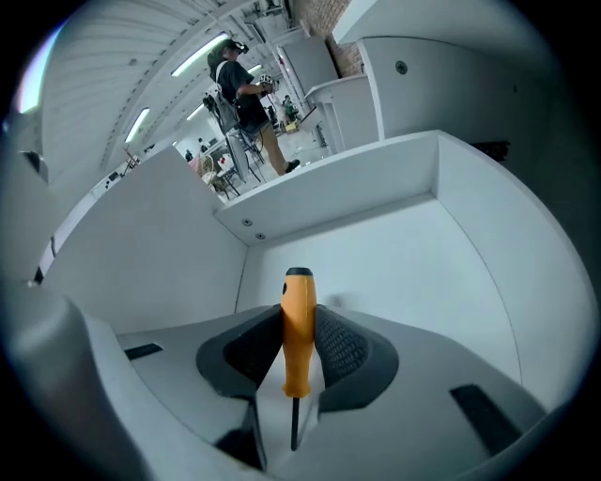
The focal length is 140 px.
Looking at the orange-handled screwdriver at (x=299, y=330) and the spot at (x=215, y=159), what sits nearer the lens is the orange-handled screwdriver at (x=299, y=330).
In camera coordinates, the spot at (x=372, y=146) has a depth of 12 centimeters.
The camera is separated from the spot at (x=427, y=225) by 13 centimeters.
Relative to the camera, the spot at (x=343, y=113) sits at a depth of 50 centimeters.
From where the picture was taken, the spot at (x=325, y=147) is about 183 centimeters away.
